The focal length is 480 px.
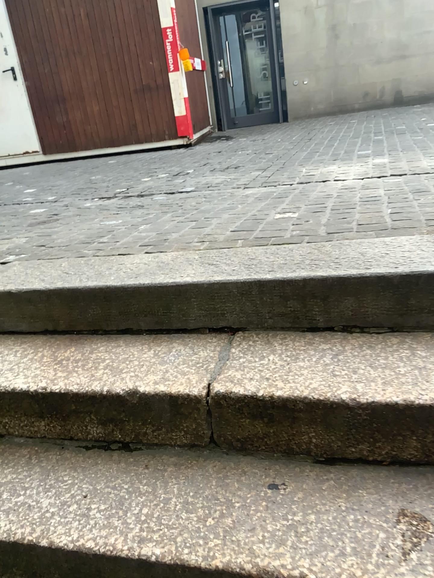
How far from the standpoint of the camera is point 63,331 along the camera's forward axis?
5.11 feet

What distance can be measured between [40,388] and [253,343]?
584 mm

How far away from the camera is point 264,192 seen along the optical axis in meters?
2.96

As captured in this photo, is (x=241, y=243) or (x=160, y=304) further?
(x=241, y=243)

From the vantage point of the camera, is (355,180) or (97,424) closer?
(97,424)

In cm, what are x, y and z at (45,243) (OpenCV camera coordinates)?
(-79, -18, 224)

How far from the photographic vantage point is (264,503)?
1011 millimetres

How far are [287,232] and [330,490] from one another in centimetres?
100

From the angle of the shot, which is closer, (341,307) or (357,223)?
(341,307)

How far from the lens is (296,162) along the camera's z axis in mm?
4070

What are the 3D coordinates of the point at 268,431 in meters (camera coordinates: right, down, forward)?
(0.12, 0.34, 1.11)

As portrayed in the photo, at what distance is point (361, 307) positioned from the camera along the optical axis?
1.27 metres

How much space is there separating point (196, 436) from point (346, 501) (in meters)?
0.37

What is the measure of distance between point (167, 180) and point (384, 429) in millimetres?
3372

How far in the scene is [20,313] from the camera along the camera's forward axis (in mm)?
1590

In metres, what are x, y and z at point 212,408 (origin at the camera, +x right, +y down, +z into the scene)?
(-0.01, 0.30, 1.14)

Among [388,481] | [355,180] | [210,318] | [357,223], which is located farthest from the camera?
[355,180]

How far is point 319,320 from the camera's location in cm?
132

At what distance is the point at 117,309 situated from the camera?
1.47 meters

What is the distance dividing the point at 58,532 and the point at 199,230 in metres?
1.29

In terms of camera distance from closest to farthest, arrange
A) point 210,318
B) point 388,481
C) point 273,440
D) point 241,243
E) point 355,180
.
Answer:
point 388,481 < point 273,440 < point 210,318 < point 241,243 < point 355,180

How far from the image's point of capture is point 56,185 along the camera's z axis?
4742 mm

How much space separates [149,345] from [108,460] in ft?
1.11
